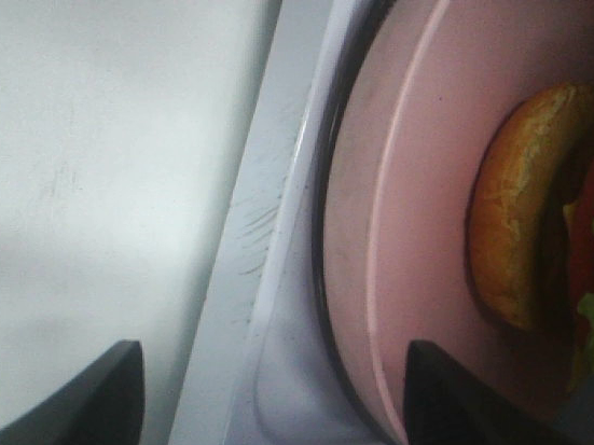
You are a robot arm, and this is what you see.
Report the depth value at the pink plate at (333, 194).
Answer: around 150mm
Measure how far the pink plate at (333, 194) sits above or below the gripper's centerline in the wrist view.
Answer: up 30mm
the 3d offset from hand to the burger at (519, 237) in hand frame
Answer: right 91mm / up 0mm / forward 85mm
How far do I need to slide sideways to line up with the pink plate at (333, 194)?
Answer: right 16mm
